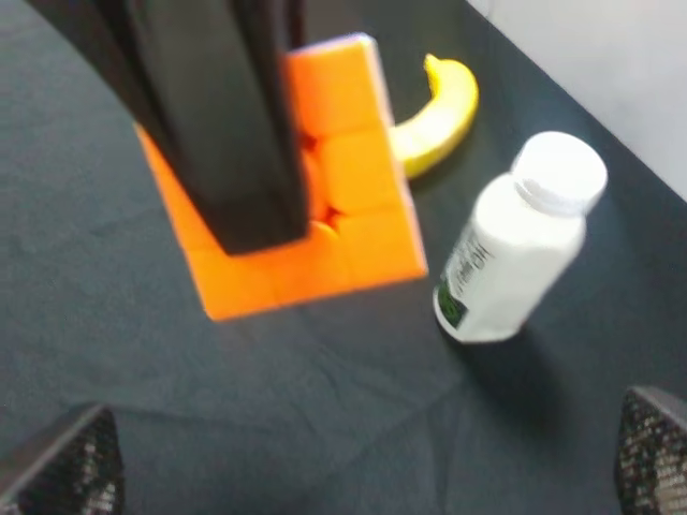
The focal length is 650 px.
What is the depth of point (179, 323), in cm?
40.1
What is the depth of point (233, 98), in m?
0.117
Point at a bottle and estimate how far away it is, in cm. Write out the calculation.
Location: (516, 251)
Endpoints: (470, 216), (568, 265)
Size in the image = sqrt((568 - 470)^2 + (265 - 216)^2) = 110 px
Actual size: about 5.6 cm
Depth = focal length * actual size / size in the image = 650 * 5.6 / 110 = 33.1 cm
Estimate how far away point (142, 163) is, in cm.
46.6
